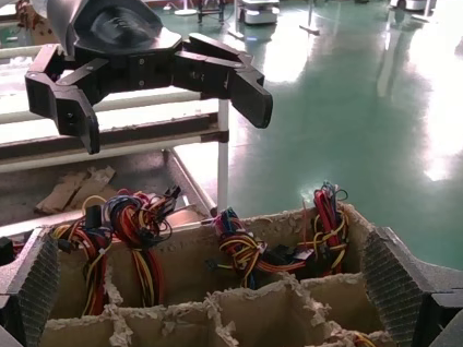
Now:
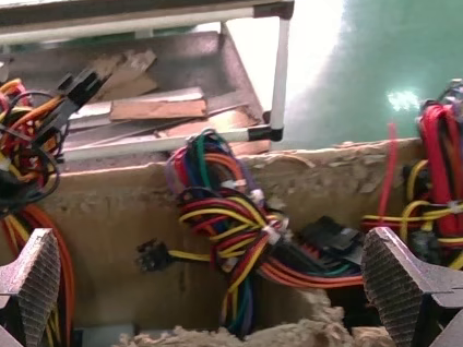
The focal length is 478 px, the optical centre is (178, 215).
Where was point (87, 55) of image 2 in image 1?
[57, 173]
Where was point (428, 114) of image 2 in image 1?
[316, 195]
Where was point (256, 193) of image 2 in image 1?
[250, 234]
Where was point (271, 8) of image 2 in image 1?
[212, 135]
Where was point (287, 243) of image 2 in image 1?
[267, 253]
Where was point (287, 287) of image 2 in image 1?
[269, 272]
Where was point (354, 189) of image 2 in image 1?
[291, 231]
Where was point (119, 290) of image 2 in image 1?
[182, 295]
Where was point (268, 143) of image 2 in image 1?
hidden
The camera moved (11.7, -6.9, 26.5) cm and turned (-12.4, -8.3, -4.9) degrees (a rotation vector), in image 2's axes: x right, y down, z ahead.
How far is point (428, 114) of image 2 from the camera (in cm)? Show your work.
Match in image 1: (316, 195)
Lens distortion: small
With the camera's turn undone = (316, 195) rotated by (12.4, 8.3, 4.9) degrees = (407, 101)
Disparity in x = 407 - 428 = -21 px
Pixels from centre = 407 - 178 = 229 px
Depth = (focal length * move right - pixels from centre * move ahead) / disparity = (478 * 11.7 - 229 * 26.5) / (-21) = (5592.6 - 6068.5) / (-21) = -475.9 / (-21) = 22.7 cm
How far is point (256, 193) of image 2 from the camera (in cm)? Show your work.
Match in image 1: (250, 234)
Lens distortion: small
With the camera's turn undone = (250, 234) rotated by (12.4, 8.3, 4.9) degrees = (327, 138)
Disparity in x = 327 - 256 = 71 px
Pixels from centre = 327 - 178 = 149 px
Depth = (focal length * move right - pixels from centre * move ahead) / disparity = (478 * 11.7 - 149 * 26.5) / 71 = (5592.6 - 3948.5) / 71 = 1644.1 / 71 = 23.2 cm
